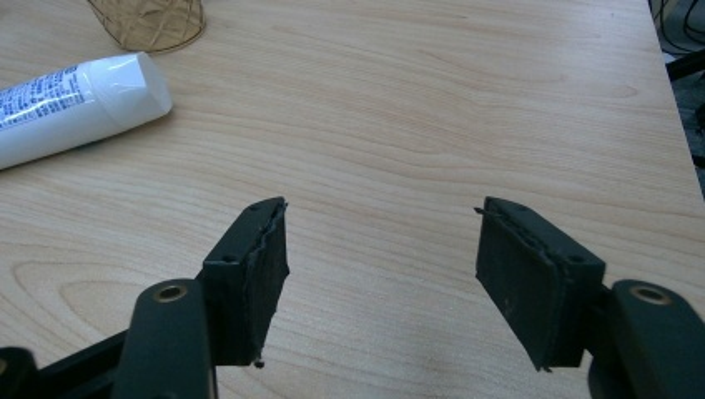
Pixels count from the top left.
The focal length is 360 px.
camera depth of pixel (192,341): 55 millimetres.
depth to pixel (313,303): 149 millimetres.
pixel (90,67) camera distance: 187 millimetres.
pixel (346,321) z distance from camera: 144 millimetres.
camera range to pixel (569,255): 70 millimetres.
